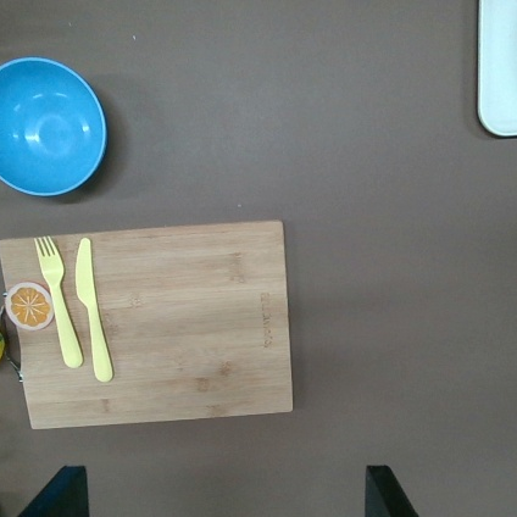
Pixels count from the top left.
- teleop check: sideways distance from claw to the cutting board seen at <193, 295>? A rough figure will do. Spell it out.
- Left by seven centimetres.
- How far does the hand have to reach forward to get level with the cutting board seen at <193, 295>? A rough figure will do. Spell it out.
- Forty centimetres.
